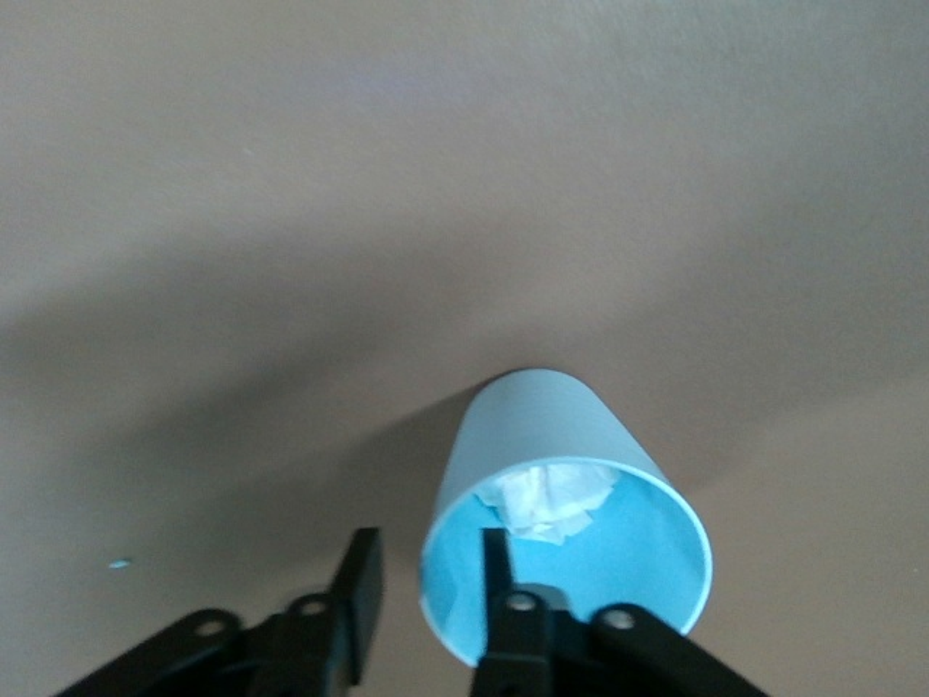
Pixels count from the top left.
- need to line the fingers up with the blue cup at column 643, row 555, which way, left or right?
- I'd say right.
